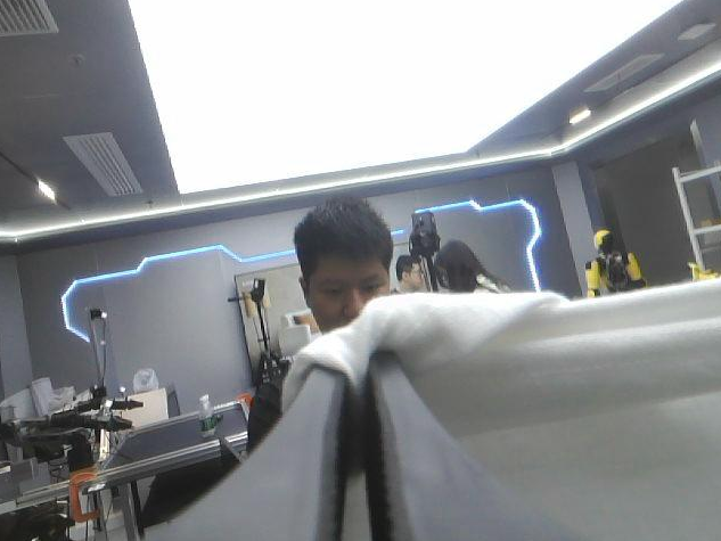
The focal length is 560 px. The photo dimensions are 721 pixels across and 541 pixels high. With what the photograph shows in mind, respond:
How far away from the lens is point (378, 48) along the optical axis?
10.678 ft

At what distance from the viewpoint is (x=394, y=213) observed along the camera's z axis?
578.2 cm

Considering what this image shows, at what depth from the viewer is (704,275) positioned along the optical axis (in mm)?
4461

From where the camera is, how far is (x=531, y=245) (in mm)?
5924

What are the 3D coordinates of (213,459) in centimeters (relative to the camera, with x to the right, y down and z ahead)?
(-59.9, 77.0, 234.9)

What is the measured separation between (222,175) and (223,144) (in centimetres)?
78.5

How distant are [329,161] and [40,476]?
3.396 metres

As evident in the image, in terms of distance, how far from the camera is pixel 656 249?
545.5cm

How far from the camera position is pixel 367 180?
563.2 centimetres

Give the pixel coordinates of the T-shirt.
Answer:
[542,374]

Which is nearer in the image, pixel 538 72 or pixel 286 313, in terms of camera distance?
pixel 538 72

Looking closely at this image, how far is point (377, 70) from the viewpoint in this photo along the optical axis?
11.531 ft

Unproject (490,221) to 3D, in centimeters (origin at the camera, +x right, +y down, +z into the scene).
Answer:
(136.6, -51.8, 592.4)

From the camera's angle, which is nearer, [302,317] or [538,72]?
[538,72]

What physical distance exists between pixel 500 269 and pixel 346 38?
3.406 m

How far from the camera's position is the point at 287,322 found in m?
5.306

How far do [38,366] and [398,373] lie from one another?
18.566ft

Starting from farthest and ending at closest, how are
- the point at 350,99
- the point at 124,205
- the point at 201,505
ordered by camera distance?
1. the point at 124,205
2. the point at 350,99
3. the point at 201,505
